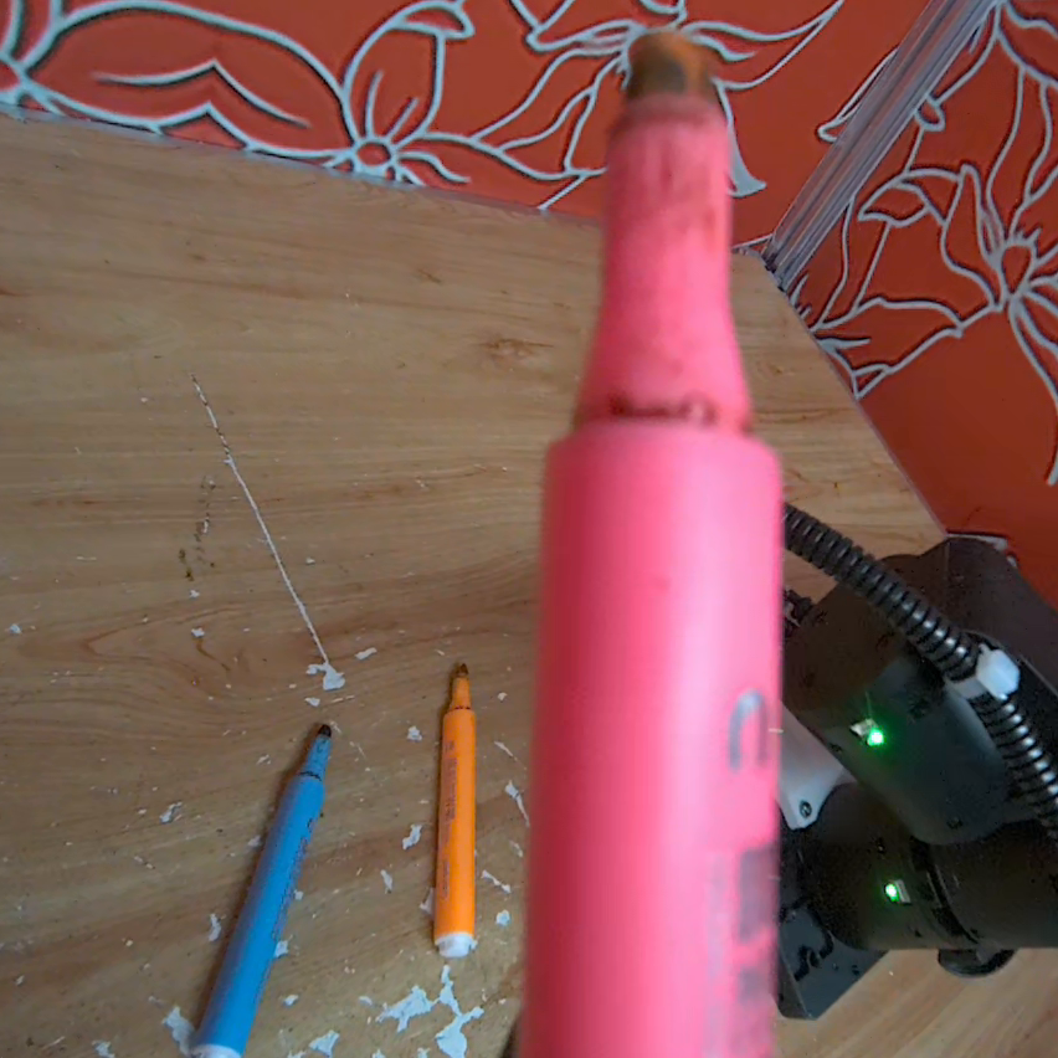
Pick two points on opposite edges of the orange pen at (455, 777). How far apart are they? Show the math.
Real size ≈ 12.2 cm
Edge pixels: (455, 671), (455, 958)
Size in pixels = 958 - 671 = 287 px
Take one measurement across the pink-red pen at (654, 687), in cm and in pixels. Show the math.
Real size ≈ 1.4 cm
Edge pixels: (536, 686), (777, 690)
Size in pixels = √((777 - 536)² + (690 - 686)²) = 241 px
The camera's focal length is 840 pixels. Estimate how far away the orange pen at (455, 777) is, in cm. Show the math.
Depth = focal length · real size / size in pixels = 840 · 12.2 / 287 = 35.7 cm
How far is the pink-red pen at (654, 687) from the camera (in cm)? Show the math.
Depth = focal length · real size / size in pixels = 840 · 1.4 / 241 = 4.9 cm
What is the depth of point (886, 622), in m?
0.222
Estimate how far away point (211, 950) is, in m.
0.298
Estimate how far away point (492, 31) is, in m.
0.597
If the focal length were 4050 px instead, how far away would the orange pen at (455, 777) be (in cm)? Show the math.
Depth = focal length · real size / size in pixels = 4050 · 12.2 / 287 = 172.2 cm
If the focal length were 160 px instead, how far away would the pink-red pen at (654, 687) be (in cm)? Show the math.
Depth = focal length · real size / size in pixels = 160 · 1.4 / 241 = 0.9 cm
